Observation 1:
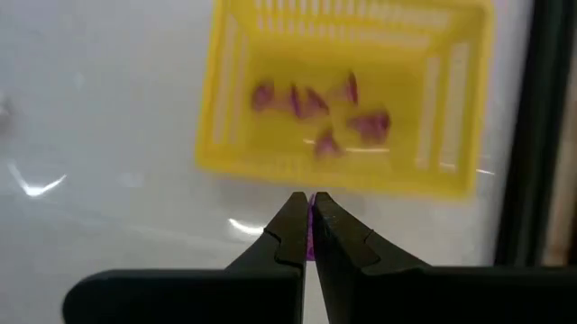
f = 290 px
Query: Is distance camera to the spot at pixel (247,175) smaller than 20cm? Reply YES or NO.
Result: YES
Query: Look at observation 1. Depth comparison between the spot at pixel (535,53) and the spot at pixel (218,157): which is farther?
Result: the spot at pixel (535,53)
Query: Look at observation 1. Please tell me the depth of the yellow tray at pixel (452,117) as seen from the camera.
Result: around 17.8cm
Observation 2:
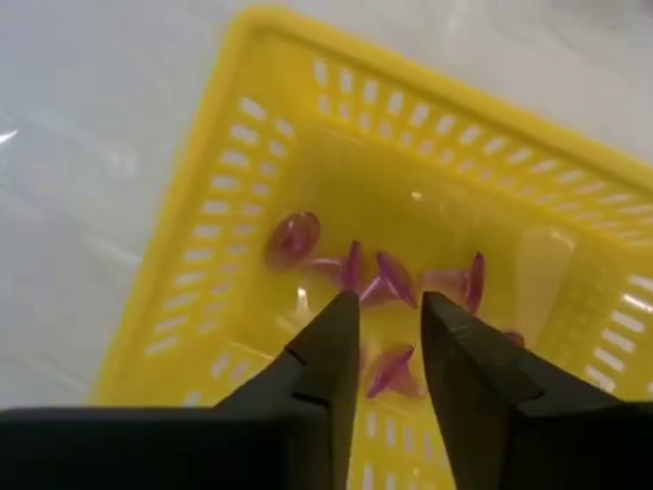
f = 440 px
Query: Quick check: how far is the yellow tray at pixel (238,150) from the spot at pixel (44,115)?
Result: around 9.2cm
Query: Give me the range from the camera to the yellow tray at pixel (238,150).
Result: around 12.1cm
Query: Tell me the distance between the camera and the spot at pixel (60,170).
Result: around 16.7cm
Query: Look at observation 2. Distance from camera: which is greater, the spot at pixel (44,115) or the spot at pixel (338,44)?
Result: the spot at pixel (44,115)
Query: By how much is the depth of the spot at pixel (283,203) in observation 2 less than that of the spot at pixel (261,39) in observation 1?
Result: 5.2cm
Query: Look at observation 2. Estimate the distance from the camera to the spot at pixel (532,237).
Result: around 15.1cm
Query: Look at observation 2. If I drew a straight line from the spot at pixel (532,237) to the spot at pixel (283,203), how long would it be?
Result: around 8.8cm
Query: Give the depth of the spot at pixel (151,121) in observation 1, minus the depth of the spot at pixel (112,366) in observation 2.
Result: 10.7cm
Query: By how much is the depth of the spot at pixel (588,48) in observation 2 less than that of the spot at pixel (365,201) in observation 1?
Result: 7.0cm
